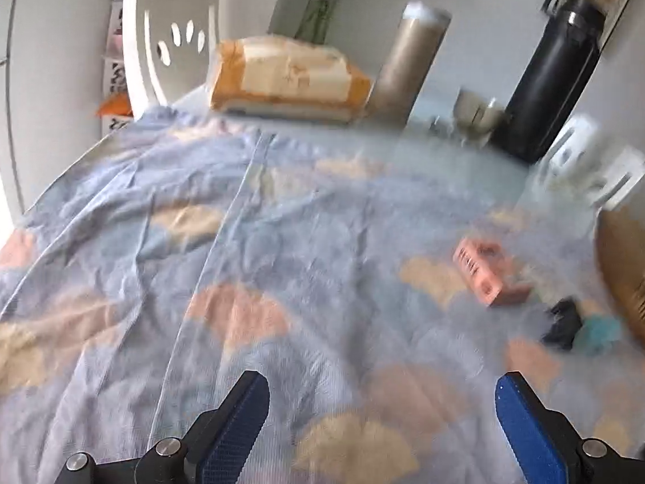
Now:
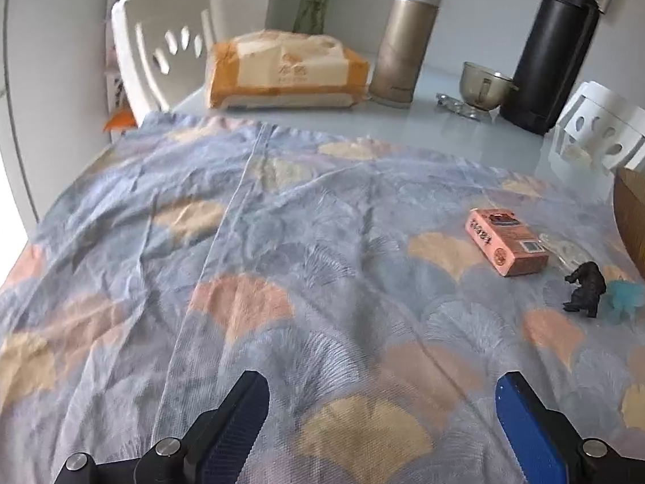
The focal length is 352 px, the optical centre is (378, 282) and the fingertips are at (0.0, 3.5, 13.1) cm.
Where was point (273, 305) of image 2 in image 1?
[270, 319]
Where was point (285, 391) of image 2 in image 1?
[282, 405]
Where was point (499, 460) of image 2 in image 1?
[479, 481]
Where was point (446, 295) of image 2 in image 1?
[434, 321]
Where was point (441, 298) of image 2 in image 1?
[430, 324]
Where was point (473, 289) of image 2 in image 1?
[460, 317]
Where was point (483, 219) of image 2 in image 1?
[472, 249]
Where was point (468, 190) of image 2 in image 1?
[458, 217]
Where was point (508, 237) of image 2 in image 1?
[494, 268]
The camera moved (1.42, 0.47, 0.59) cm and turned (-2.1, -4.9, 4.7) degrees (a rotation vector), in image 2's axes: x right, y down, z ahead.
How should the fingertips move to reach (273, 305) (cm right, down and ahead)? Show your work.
Same point in image 1: (270, 319)
Lens distortion: small
With the camera's turn undone = (270, 319) rotated by (2.1, 4.9, -4.7) degrees = (305, 313)
Disparity in x = 305 - 273 = 32 px
Pixels from centre = 305 - 378 = -73 px
Depth = (focal length * move right - pixels from centre * move ahead) / disparity = (352 * 1.42 - (-73) * 0.59) / 32 = (499.84 - (-43.07)) / 32 = 542.91 / 32 = 17.0 cm
Right of the camera = (x - centre x) * depth / focal length = (273 - 378) * 17.0 / 352 = -5.1 cm
Down from the camera = (y - centre y) * depth / focal length = (305 - 282) * 17.0 / 352 = 1.1 cm
Offset = (right, down, depth) - fingertips = (-5.1, 1.1, 17.0) - (0.0, 3.5, 13.1) = (-5.1, -2.4, 3.9) cm
Is that point where the fingertips would close? no
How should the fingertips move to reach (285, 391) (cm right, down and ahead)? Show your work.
Same point in image 1: (282, 405)
Lens distortion: small
With the camera's turn undone = (282, 405) rotated by (2.1, 4.9, -4.7) degrees = (324, 395)
Disparity in x = 324 - 285 = 39 px
Pixels from centre = 324 - 378 = -54 px
Depth = (focal length * move right - pixels from centre * move ahead) / disparity = (352 * 1.42 - (-54) * 0.59) / 39 = (499.84 - (-31.86)) / 39 = 531.7 / 39 = 13.6 cm
Right of the camera ~ -3.8 cm
Down from the camera ~ 4.5 cm
Offset = (right, down, depth) - fingertips = (-3.8, 4.5, 13.6) - (0.0, 3.5, 13.1) = (-3.8, 1.0, 0.5) cm
Is that point where the fingertips would close? maybe
